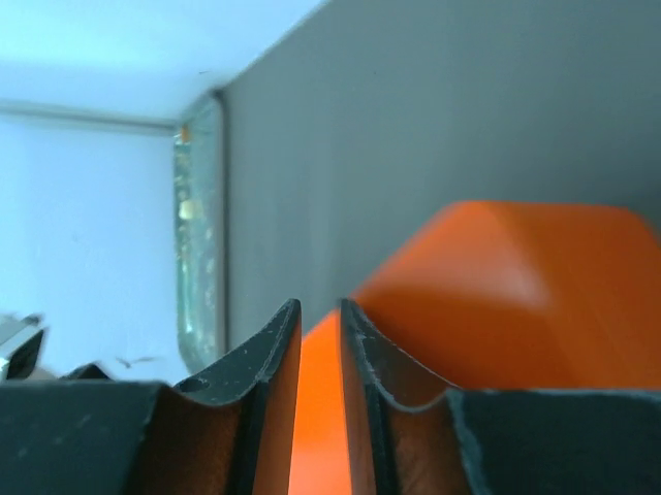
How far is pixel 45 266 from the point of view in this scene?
2.339 feet

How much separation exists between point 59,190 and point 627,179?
2.679 feet

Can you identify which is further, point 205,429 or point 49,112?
point 49,112

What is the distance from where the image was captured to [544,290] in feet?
0.284

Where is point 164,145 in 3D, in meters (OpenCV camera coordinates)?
(-0.319, -0.202, 0.774)

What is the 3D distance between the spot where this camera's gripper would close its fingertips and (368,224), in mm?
115

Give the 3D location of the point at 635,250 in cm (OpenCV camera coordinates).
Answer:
(8.1, 0.0, 10.5)

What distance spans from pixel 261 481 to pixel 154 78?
22.27 inches

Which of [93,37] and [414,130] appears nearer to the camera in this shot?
[414,130]

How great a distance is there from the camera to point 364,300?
138mm

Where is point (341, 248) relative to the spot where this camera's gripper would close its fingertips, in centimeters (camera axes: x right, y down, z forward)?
(1.1, -2.2, 13.6)

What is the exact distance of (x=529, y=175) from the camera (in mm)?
156

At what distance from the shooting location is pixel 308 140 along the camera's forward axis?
0.324 metres

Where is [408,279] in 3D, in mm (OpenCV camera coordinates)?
(23, 9, 120)

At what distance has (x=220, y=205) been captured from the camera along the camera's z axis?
55.5cm

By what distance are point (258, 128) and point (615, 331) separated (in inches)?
15.56

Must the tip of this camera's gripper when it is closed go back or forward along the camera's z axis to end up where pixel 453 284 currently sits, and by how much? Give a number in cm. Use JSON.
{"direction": "back", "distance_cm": 4.4}

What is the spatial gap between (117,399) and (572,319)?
8.5cm

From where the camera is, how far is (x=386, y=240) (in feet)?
0.781

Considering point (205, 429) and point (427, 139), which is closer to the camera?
point (205, 429)

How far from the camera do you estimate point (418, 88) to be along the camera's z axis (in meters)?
0.208

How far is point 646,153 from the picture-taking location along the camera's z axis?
12.2 cm

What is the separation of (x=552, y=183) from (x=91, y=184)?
77.9 cm

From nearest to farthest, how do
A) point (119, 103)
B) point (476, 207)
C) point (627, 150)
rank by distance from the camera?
point (476, 207) < point (627, 150) < point (119, 103)

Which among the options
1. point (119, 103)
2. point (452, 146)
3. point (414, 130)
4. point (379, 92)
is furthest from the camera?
point (119, 103)

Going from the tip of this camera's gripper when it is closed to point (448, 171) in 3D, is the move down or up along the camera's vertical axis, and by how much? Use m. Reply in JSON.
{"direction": "up", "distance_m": 0.058}

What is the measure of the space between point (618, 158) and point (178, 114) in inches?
29.35
